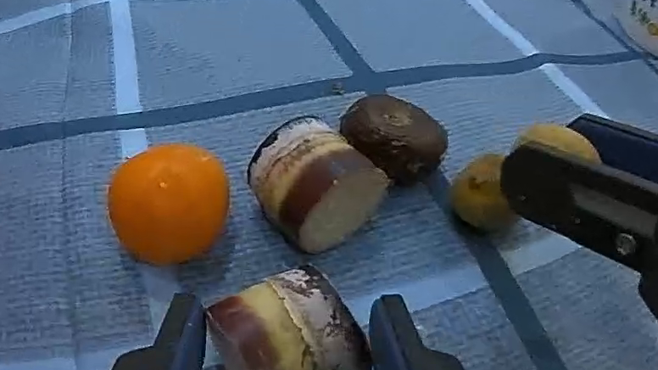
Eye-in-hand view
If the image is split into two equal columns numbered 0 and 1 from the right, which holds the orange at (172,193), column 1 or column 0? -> column 1
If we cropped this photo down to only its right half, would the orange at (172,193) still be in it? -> no
